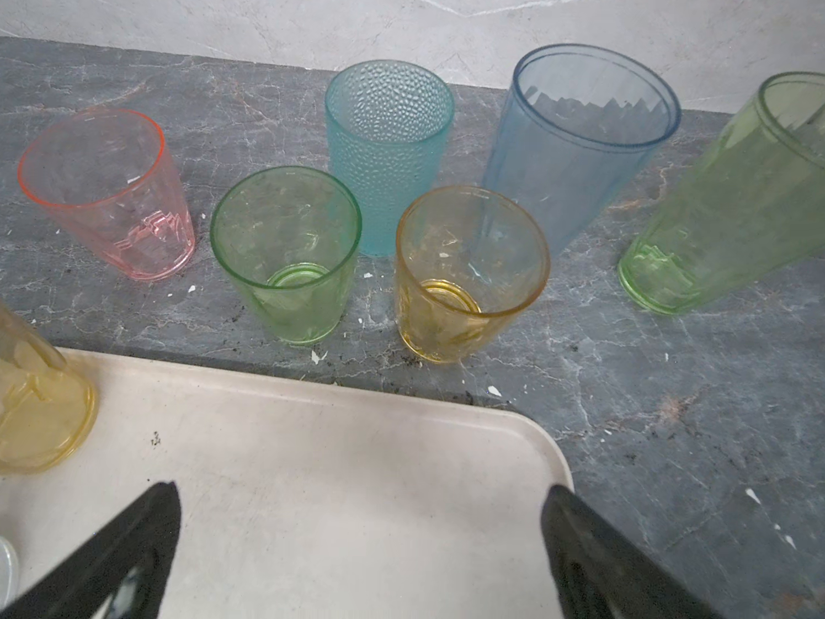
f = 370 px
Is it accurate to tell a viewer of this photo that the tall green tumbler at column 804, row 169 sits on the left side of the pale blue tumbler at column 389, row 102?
no
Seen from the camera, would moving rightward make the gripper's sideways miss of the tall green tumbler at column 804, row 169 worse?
no
